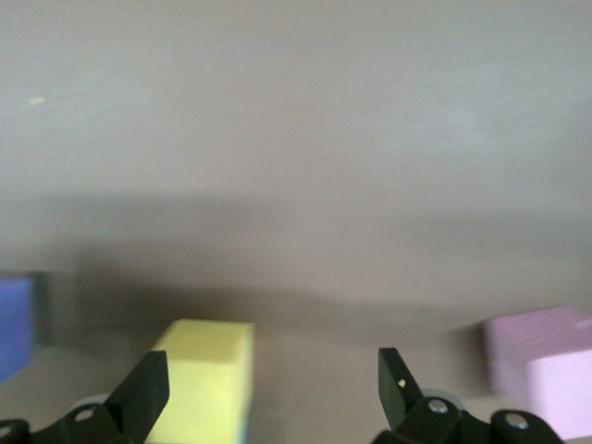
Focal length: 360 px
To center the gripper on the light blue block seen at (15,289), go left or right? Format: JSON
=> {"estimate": "left"}
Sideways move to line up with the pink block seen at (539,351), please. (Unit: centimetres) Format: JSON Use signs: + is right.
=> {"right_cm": 17.7}
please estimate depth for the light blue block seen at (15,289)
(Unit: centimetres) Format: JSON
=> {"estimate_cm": 26.9}
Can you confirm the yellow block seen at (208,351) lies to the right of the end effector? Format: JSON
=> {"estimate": false}
